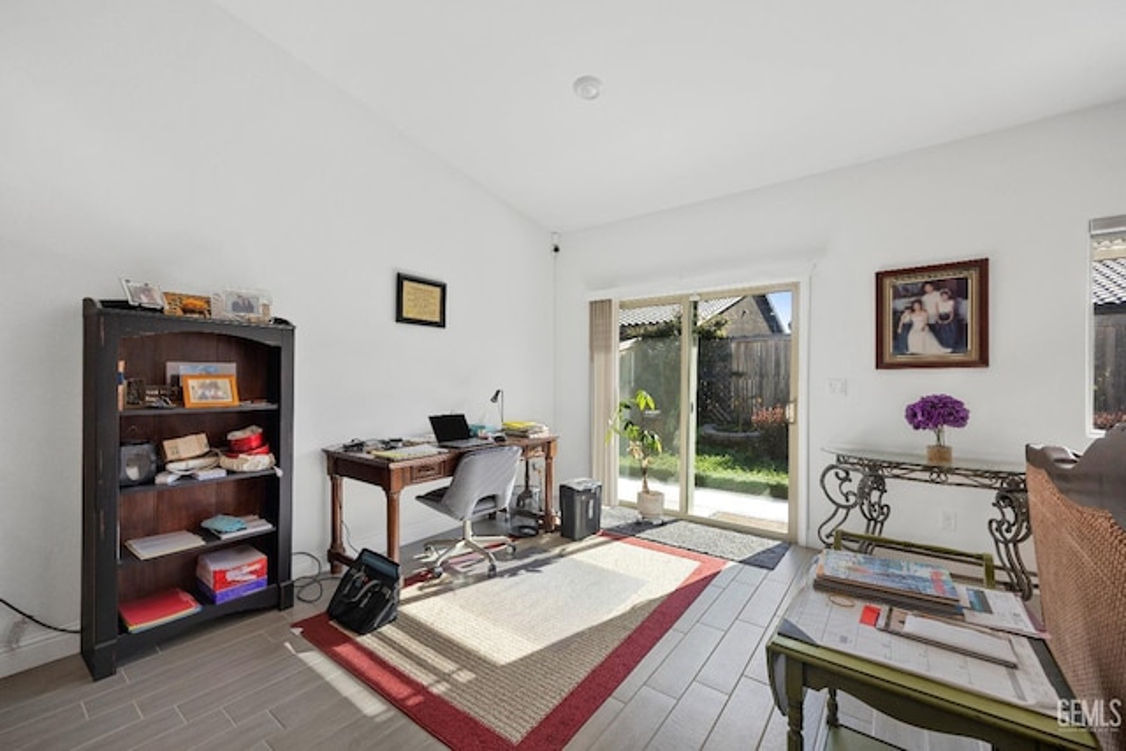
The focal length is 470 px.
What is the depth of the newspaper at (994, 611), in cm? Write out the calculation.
Edges: (957, 585), (1043, 636)
Actual size ≈ 25.2 cm
Apparent size = √((1043 − 957)² + (636 − 585)²) = 100 px
Depth = focal length × actual size / apparent size = 470 × 25.2 / 100 = 118.4 cm
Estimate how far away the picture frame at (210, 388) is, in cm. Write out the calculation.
Edges: (181, 391), (238, 389)
Actual size ≈ 28.0 cm
Apparent size = √((238 − 181)² + (391 − 389)²) = 57 px
Depth = focal length × actual size / apparent size = 470 × 28.0 / 57 = 230.9 cm
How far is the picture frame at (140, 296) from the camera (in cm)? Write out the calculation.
Edges: (123, 291), (163, 298)
Actual size ≈ 17.7 cm
Apparent size = √((163 − 123)² + (298 − 291)²) = 41 px
Depth = focal length × actual size / apparent size = 470 × 17.7 / 41 = 202.9 cm
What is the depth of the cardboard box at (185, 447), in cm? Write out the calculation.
Edges: (162, 452), (209, 442)
Actual size ≈ 23.0 cm
Apparent size = √((209 − 162)² + (452 − 442)²) = 48 px
Depth = focal length × actual size / apparent size = 470 × 23.0 / 48 = 225.2 cm
